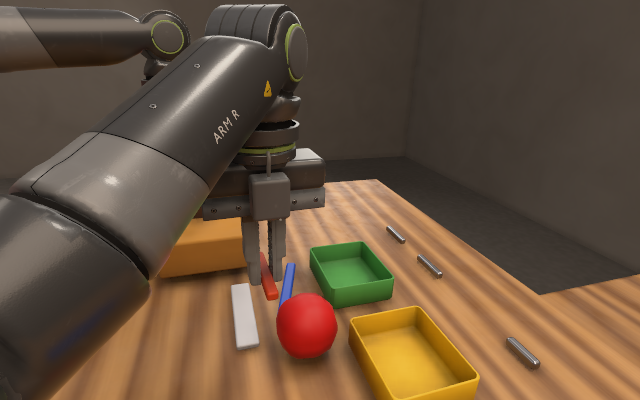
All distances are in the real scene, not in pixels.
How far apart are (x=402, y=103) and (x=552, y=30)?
1955 millimetres

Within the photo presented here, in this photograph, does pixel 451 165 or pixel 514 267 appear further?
pixel 451 165

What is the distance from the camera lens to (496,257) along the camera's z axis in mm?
2317

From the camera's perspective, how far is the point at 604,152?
2.316 m

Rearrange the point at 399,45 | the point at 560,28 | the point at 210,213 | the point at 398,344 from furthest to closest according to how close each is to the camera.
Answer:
the point at 399,45, the point at 560,28, the point at 398,344, the point at 210,213

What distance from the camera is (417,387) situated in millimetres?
383

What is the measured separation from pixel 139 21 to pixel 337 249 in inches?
17.51

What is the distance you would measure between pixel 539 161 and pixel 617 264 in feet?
2.952

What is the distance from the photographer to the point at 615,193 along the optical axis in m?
2.274

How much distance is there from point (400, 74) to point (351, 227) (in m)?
3.967

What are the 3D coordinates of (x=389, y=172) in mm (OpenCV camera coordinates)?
(790, -313, 4003)

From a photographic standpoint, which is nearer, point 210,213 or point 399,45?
point 210,213

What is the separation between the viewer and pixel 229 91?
0.689 ft

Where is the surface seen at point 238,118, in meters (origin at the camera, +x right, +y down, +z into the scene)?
(-0.050, -0.050, 0.214)

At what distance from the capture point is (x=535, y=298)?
54.2 centimetres

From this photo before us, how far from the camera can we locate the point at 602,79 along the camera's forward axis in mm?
2290

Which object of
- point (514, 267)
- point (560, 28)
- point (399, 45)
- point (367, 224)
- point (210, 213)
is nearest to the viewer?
point (210, 213)

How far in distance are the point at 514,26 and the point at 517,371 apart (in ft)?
10.725

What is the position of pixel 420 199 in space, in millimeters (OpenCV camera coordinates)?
(928, -5, 3249)

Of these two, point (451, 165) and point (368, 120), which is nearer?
point (451, 165)

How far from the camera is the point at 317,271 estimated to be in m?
0.550

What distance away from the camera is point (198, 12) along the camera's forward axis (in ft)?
11.237

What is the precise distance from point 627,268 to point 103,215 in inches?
116.37
